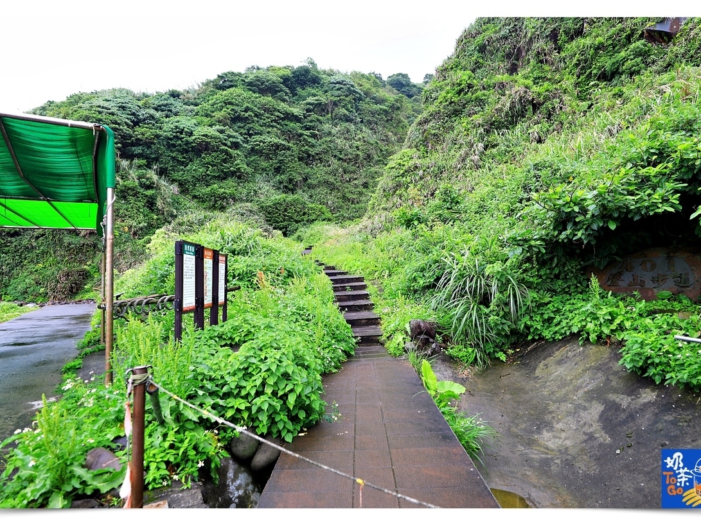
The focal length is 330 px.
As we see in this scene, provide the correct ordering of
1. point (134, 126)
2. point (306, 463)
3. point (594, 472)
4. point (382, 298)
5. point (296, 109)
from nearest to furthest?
point (306, 463) < point (594, 472) < point (382, 298) < point (134, 126) < point (296, 109)

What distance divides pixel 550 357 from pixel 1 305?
14.1 meters

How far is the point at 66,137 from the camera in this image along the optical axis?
3.17 meters

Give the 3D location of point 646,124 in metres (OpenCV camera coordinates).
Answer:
(4.23, -1.97, 4.65)

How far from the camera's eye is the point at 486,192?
777 centimetres

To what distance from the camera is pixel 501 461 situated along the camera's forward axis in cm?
300

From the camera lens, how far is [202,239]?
317 inches

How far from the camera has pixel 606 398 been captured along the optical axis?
330cm

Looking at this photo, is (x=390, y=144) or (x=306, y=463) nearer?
(x=306, y=463)

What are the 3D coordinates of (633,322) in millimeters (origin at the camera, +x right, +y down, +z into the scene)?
(3099, 655, 3569)

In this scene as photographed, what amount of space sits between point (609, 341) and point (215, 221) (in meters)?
12.1

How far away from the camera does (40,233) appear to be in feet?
42.3

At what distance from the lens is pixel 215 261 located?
12.6 feet

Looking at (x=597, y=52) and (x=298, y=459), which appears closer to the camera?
(x=298, y=459)

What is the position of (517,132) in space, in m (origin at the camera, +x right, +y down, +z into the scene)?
(4.89, -3.80, 9.60)

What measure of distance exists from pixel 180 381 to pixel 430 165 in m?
10.8

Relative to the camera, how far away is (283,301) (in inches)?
206

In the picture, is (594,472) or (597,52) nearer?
(594,472)

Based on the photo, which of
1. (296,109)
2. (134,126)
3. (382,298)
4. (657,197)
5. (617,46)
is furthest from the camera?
(296,109)

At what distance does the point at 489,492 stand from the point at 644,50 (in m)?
11.0

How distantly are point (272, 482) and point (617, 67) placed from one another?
1172cm

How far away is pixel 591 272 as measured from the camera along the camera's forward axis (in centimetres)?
444

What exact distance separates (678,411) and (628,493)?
891mm
